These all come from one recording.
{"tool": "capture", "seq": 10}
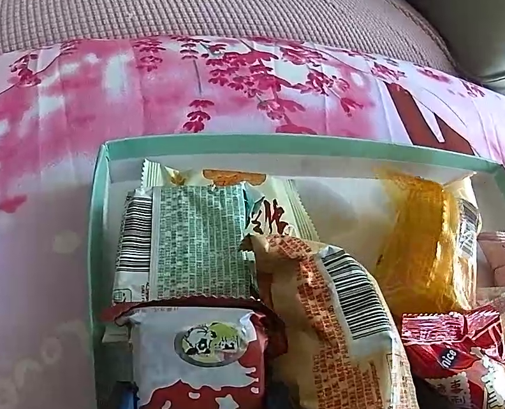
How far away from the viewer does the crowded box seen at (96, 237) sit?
0.156 m.

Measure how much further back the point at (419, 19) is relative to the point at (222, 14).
0.116 m.

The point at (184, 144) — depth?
0.202 m.

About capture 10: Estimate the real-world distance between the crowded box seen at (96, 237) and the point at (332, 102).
0.208 m.

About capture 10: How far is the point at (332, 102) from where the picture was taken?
0.291 m.

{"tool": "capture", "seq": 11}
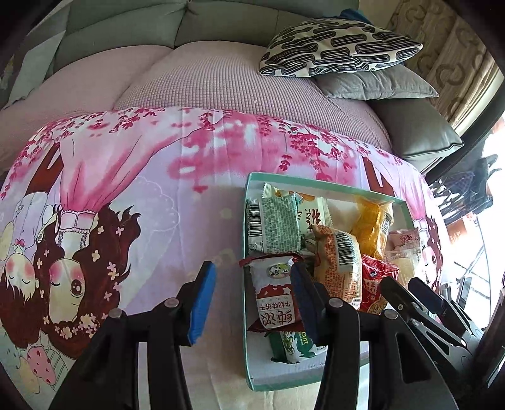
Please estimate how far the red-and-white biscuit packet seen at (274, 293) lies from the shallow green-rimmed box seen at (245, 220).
0.076 m.

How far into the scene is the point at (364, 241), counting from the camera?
0.197 m.

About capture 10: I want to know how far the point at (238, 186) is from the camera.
0.161 m.

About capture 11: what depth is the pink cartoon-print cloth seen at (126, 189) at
0.206 m.

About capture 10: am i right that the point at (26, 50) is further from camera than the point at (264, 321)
Yes.

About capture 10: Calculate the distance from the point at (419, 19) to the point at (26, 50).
0.482 m.

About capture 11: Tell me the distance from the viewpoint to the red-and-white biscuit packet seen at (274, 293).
0.154 m.

